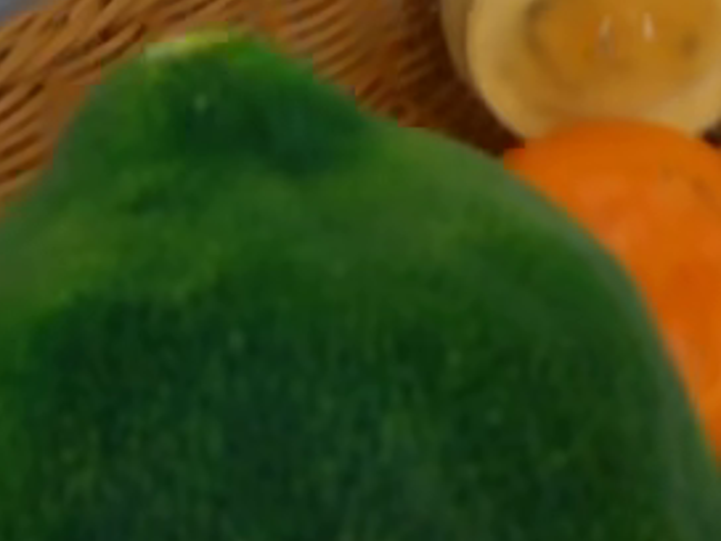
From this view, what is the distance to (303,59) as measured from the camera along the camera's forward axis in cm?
34.8

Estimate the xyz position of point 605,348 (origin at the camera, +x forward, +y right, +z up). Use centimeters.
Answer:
(9.9, 1.5, -0.5)

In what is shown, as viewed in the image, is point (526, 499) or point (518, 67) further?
point (518, 67)

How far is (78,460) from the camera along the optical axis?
0.281ft

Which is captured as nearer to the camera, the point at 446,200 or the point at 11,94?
the point at 446,200

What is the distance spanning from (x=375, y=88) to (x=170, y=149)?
0.266 m

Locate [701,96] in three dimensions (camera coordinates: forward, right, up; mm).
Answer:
(334, 69, 36)

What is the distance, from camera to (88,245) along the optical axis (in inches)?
3.72

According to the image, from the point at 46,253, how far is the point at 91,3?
22.1cm

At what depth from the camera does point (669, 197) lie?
0.976 ft

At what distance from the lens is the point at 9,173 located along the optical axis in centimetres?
31.6

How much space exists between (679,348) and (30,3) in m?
0.150

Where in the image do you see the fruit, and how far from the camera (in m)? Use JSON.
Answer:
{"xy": [295, 446], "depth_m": 0.086}

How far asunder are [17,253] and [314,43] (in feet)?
0.836

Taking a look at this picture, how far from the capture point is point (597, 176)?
0.985 ft

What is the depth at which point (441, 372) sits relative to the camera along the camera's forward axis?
0.295ft

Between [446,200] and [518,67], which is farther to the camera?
[518,67]

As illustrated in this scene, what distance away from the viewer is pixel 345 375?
8.8 cm
